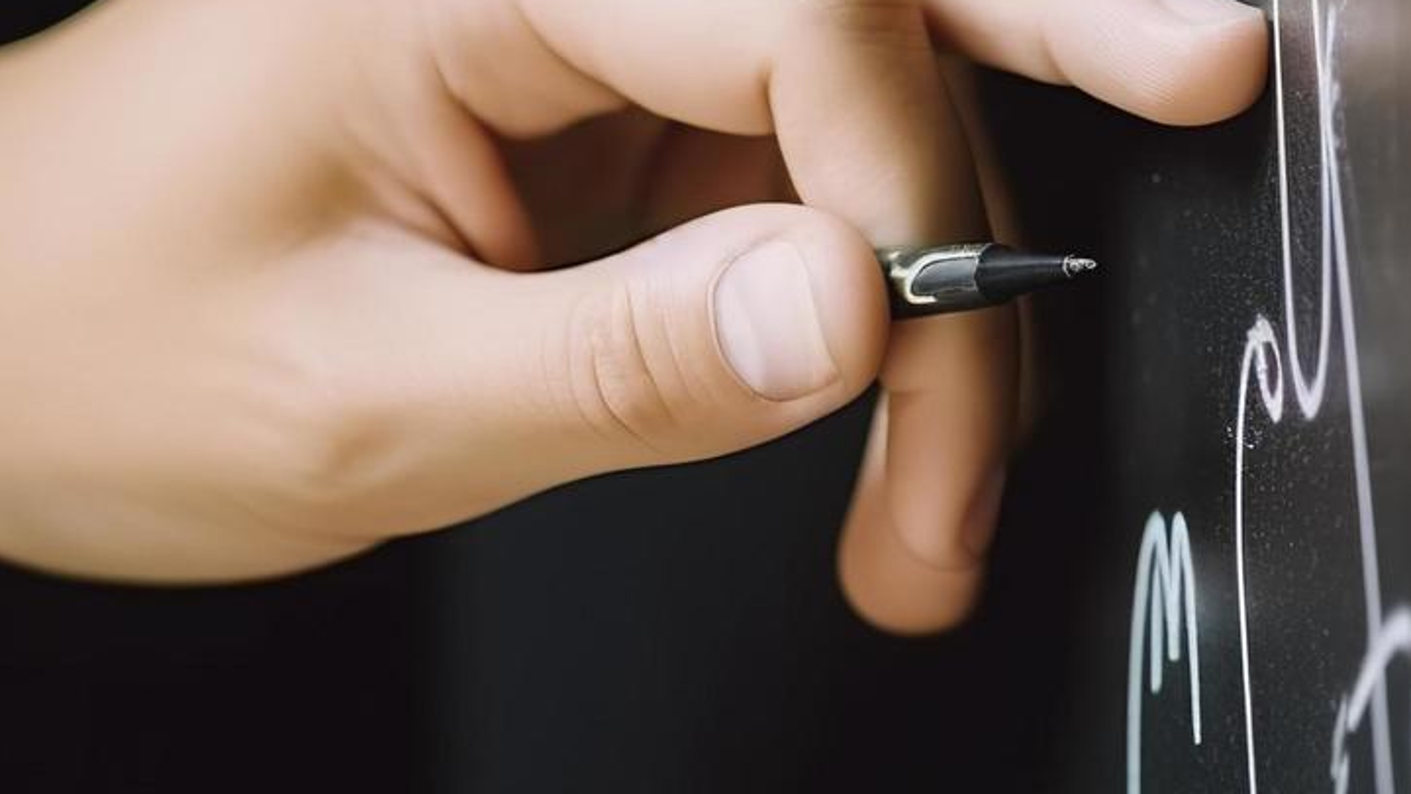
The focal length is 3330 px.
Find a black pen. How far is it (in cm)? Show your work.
Position in the image: (969, 275)
Edge pixels: (882, 281), (1092, 265)
Apparent size = √((1092 - 882)² + (281 - 265)²) = 211 px
True size ≈ 2.4 cm
Distance from the camera = focal length · true size / apparent size = 3330 · 2.4 / 211 = 37.9 cm
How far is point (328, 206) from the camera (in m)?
0.438
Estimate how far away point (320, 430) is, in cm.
42.9
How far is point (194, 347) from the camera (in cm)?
44.2
